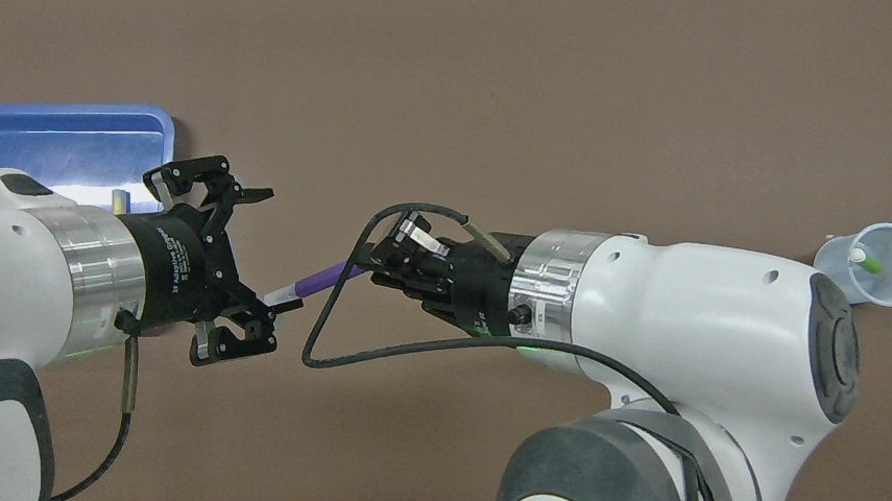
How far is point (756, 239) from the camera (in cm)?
88.6
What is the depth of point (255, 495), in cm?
82.9
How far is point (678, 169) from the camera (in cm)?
89.4
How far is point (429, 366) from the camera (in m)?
0.858
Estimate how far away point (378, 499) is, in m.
0.829
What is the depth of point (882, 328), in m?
0.869
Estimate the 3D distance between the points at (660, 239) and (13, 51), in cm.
84.8
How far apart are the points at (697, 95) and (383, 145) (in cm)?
40.6
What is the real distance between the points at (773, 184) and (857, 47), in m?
0.217
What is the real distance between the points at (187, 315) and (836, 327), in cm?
39.4
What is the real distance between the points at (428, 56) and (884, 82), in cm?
58.8
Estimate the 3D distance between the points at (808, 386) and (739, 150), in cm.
62.3
